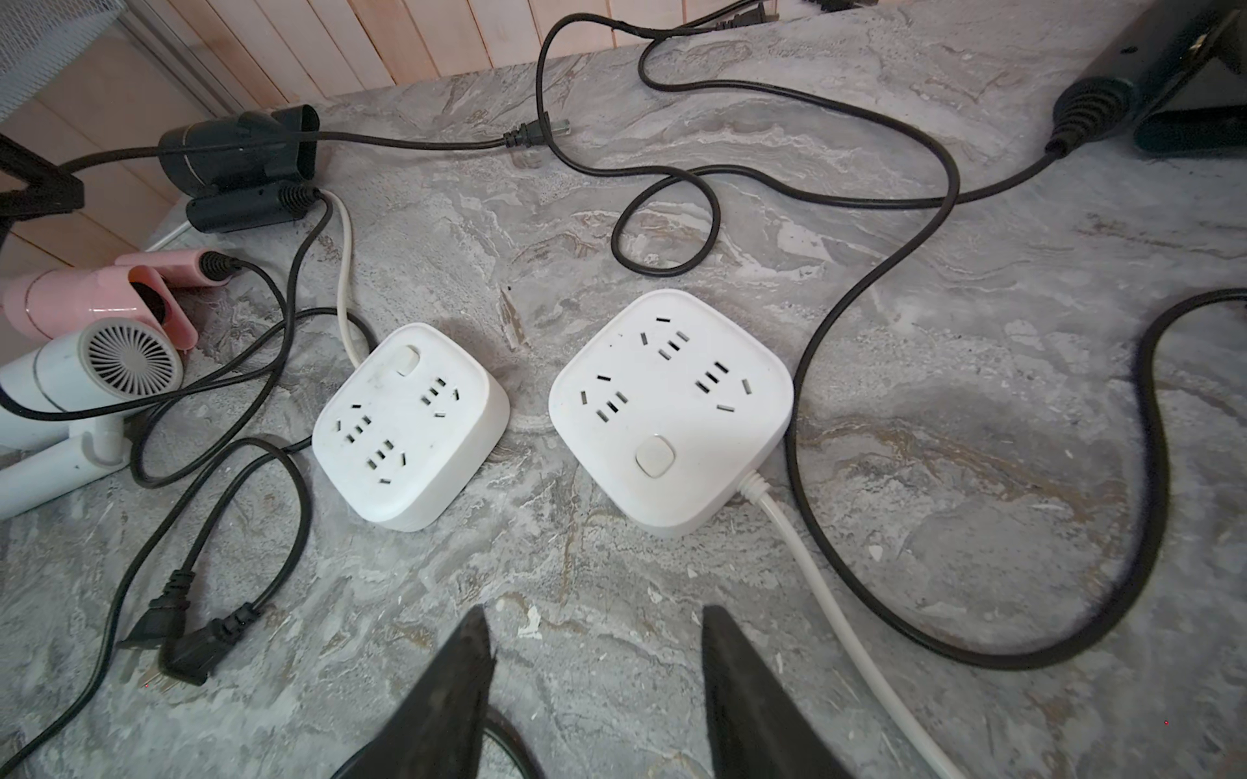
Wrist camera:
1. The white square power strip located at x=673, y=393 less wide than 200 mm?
yes
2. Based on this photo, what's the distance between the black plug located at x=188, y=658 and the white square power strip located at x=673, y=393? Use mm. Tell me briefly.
Approximately 286 mm.
